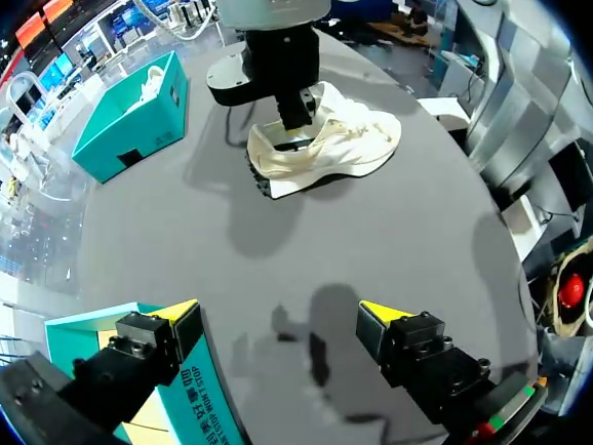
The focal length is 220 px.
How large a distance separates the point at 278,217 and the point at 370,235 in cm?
14.8

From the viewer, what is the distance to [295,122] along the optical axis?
0.260 m

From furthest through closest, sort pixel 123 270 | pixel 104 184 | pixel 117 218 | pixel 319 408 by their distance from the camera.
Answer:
1. pixel 104 184
2. pixel 117 218
3. pixel 123 270
4. pixel 319 408

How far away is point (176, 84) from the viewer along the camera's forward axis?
0.455m

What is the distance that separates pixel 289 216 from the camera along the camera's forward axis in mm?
345

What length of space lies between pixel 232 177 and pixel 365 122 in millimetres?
253

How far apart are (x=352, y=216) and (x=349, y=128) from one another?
137mm

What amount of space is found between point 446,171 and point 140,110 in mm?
652

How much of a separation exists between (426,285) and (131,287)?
513mm

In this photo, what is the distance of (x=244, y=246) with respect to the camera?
1.083 feet

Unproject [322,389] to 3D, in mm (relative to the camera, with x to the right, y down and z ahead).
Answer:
(39, 233, 237)

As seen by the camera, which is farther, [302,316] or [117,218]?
[117,218]

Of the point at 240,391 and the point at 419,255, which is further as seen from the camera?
the point at 419,255

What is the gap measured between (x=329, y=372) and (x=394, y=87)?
2.212 ft

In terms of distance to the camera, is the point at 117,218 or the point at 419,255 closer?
the point at 419,255

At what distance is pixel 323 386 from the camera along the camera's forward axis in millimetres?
239

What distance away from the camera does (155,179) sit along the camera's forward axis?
405 millimetres

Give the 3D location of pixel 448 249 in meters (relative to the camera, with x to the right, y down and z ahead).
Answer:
(0.259, 0.045, 0.301)

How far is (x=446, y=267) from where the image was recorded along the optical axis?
0.290 meters

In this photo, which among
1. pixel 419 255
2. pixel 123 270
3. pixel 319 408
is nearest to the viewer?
pixel 319 408

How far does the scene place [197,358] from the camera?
0.737 feet

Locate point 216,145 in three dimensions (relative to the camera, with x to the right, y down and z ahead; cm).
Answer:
(-16.9, -16.7, 42.4)

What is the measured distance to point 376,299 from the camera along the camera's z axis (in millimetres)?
284
